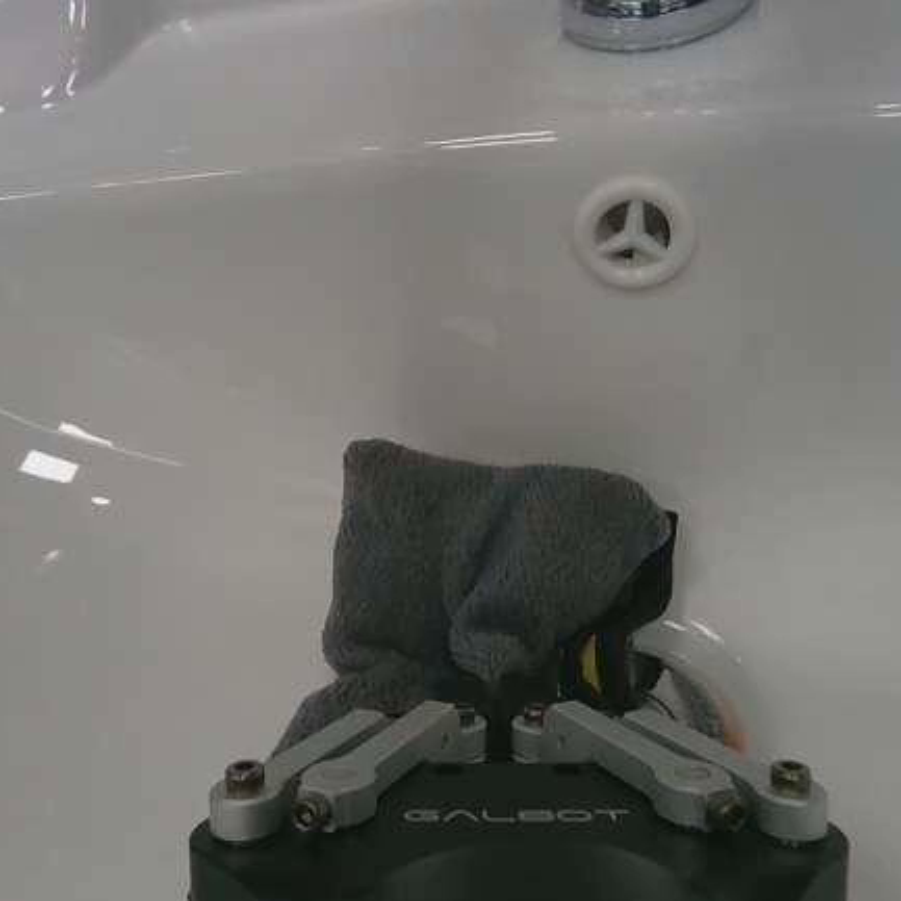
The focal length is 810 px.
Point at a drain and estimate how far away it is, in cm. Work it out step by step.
Location: (635, 227)
Edges: (575, 233), (693, 233)
Span in the image = 693 - 575 = 118 px
Physical span ≈ 2.8 cm
Depth = focal length × physical span / span in the image = 810 × 2.8 / 118 = 19.2 cm
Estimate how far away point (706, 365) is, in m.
0.210
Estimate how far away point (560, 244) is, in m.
0.201
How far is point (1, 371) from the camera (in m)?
0.263
